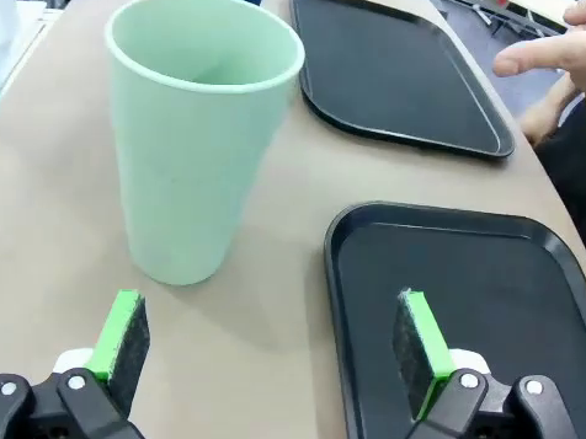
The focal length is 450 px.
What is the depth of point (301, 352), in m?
0.27
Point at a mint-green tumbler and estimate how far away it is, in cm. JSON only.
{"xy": [204, 64], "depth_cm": 24.0}
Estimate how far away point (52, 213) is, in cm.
29.2
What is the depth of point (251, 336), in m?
0.27
